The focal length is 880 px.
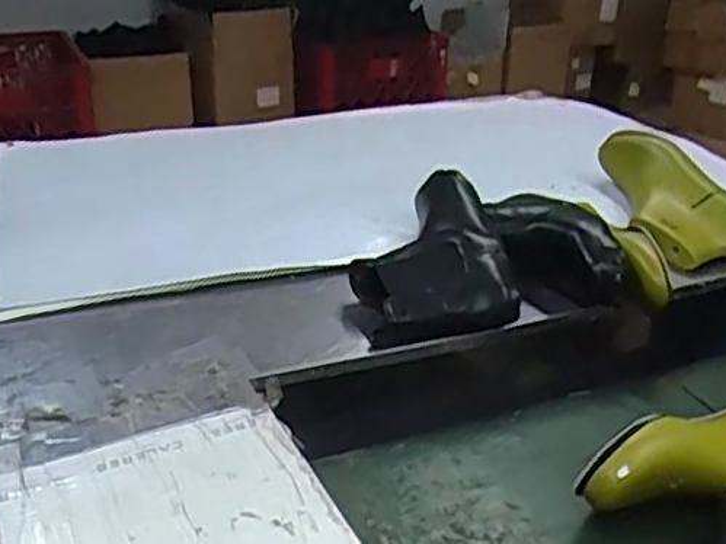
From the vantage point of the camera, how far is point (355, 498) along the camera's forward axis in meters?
0.729

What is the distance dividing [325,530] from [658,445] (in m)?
0.270

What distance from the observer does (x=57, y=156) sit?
1377 millimetres

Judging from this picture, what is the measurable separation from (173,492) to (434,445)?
24.5 cm

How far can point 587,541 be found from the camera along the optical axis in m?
0.698

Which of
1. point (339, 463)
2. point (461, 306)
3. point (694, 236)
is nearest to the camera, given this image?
point (339, 463)

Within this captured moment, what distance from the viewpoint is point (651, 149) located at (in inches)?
46.97

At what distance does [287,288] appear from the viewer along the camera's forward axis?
99.6cm

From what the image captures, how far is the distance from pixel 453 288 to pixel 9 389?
0.441 metres

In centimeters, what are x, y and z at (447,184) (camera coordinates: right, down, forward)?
(10.3, -10.7, 107.9)

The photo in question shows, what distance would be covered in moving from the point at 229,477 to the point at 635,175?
75.4 centimetres

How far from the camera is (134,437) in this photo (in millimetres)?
731

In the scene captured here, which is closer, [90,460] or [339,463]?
[90,460]

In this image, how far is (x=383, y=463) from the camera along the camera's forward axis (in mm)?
781

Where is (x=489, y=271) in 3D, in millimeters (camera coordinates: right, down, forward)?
(133, -1, 934)

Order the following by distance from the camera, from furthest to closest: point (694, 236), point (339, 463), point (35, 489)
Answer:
1. point (694, 236)
2. point (339, 463)
3. point (35, 489)

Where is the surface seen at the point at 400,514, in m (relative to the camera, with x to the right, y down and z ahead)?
(0.030, 0.196, 0.714)

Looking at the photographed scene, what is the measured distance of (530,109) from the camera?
171.8cm

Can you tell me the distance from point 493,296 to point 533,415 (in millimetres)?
126

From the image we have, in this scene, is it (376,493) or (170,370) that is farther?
(170,370)

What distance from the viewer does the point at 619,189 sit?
1240 millimetres

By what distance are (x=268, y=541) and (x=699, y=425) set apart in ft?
1.181

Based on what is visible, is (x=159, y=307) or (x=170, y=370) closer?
(x=170, y=370)
